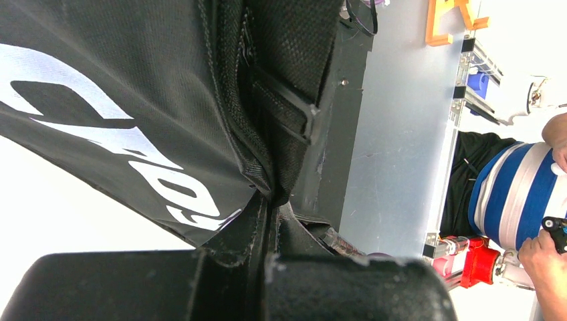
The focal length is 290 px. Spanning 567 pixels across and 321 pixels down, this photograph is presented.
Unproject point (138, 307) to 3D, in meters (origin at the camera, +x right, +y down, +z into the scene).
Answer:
(-0.015, 0.015, 0.030)

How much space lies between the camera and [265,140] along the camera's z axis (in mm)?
104

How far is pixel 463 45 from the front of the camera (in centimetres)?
72.9

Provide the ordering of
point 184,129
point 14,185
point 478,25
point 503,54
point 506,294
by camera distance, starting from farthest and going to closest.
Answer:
point 506,294 → point 503,54 → point 478,25 → point 14,185 → point 184,129

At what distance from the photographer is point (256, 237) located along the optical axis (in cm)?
8.7

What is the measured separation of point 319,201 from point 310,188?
3.2 cm

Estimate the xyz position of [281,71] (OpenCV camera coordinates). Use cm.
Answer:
(0.0, -2.8, 8.7)

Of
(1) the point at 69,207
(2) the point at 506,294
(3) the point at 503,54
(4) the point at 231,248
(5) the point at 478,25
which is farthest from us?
(2) the point at 506,294

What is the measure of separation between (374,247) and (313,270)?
60.7 centimetres

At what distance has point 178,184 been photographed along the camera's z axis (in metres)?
0.186

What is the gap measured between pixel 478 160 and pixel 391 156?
566 mm

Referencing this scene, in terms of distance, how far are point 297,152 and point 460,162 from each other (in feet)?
3.348

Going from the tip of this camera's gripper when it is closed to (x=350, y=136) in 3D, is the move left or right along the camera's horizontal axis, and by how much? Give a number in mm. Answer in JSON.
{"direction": "right", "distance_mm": 121}

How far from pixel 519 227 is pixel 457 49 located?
0.530 m

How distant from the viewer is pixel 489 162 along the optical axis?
931mm

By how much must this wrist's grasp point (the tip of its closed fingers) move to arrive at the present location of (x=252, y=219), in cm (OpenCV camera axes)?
(-0.5, 0.2, -4.7)

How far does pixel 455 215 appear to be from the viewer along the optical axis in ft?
3.075

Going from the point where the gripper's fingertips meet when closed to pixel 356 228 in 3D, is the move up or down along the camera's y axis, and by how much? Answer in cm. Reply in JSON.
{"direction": "down", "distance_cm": 10.3}

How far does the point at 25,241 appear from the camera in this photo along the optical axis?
0.237m

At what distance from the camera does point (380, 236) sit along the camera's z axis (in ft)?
1.972

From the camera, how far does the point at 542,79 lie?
0.860 metres

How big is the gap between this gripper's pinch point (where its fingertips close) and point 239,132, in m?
0.058

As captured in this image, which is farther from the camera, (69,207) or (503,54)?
(503,54)

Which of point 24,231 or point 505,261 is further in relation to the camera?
point 505,261

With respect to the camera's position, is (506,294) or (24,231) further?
(506,294)

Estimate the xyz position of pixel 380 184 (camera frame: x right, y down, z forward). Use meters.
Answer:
(0.193, 0.041, 0.569)

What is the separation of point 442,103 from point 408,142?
17.7 cm
